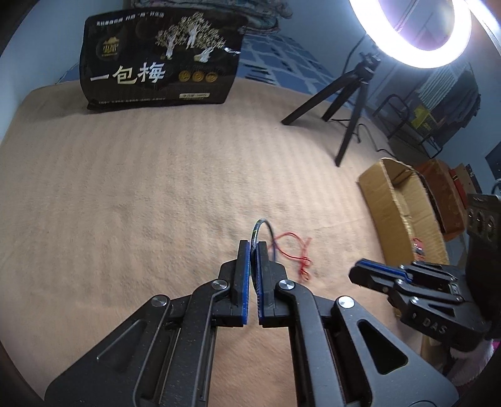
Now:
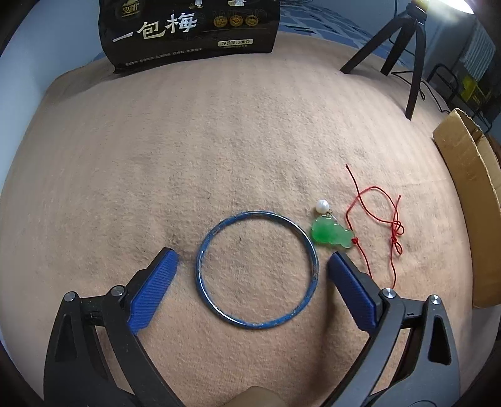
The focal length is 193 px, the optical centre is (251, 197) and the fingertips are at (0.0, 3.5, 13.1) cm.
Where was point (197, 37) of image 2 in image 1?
[163, 88]
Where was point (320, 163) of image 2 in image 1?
[247, 217]
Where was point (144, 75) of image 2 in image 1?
[115, 117]
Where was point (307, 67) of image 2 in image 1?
[251, 123]
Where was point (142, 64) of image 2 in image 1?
[113, 105]
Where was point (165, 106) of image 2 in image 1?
[135, 160]
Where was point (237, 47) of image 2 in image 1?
[195, 99]
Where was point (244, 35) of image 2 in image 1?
[202, 89]
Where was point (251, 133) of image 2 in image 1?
[200, 193]
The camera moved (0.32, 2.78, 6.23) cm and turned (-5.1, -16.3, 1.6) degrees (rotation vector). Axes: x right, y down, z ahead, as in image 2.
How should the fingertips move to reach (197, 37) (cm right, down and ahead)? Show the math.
Match in image 1: (163, 88)
Lens distortion: too large to triangulate
Estimated depth ≈ 17.3 cm
Right of the camera ≈ -6.7 cm
Down from the camera ≈ -20.1 cm
Offset = (right, down, depth) - fingertips = (-6.7, -20.1, 17.3) - (0.0, 3.5, 13.1) = (-6.7, -23.6, 4.2) cm
Between the fingers? no
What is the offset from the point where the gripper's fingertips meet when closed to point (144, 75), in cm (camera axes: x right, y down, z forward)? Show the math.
Match in image 1: (115, 117)
Lens distortion: too large to triangulate
Estimated depth ≈ 18.3 cm
Right of the camera ≈ -13.7 cm
Down from the camera ≈ -15.7 cm
Offset = (right, down, depth) - fingertips = (-13.7, -15.7, 18.3) - (0.0, 3.5, 13.1) = (-13.7, -19.2, 5.2) cm
Between the fingers? no
